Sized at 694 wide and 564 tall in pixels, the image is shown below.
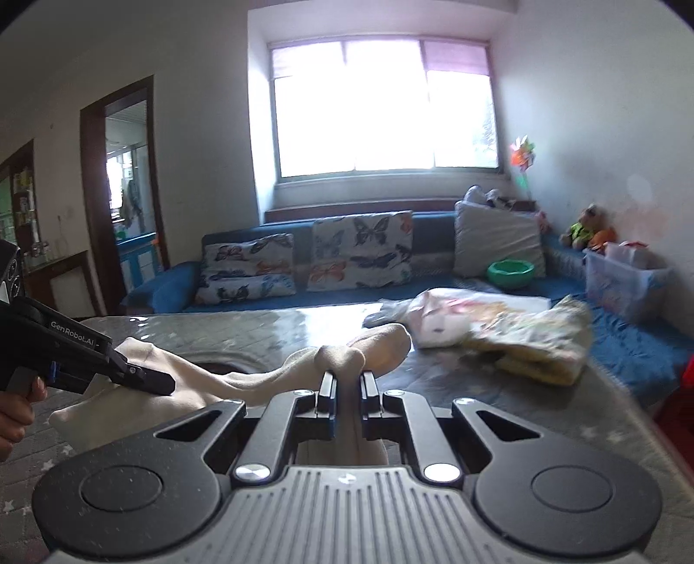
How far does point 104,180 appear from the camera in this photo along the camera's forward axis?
83.88 inches

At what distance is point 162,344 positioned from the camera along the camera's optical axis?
0.569 meters

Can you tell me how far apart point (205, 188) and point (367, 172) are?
1328mm

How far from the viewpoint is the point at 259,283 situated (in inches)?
71.18

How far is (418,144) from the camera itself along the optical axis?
8.392 ft

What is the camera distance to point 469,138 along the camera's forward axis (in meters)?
2.512

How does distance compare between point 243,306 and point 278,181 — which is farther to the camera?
point 278,181

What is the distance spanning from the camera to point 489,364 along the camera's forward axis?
1.390 ft

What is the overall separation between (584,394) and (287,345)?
0.463 metres

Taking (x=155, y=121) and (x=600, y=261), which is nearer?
(x=600, y=261)

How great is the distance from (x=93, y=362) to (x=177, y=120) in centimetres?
235.0

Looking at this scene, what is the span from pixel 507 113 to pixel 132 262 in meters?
3.957

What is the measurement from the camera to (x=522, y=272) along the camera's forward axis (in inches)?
57.33

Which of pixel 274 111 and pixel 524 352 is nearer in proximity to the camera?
pixel 524 352

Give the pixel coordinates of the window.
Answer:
(382, 109)

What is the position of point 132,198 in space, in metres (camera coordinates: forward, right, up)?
(3.385, -2.776, 1.328)

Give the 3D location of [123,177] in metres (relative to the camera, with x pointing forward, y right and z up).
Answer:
(3.265, -2.912, 1.614)
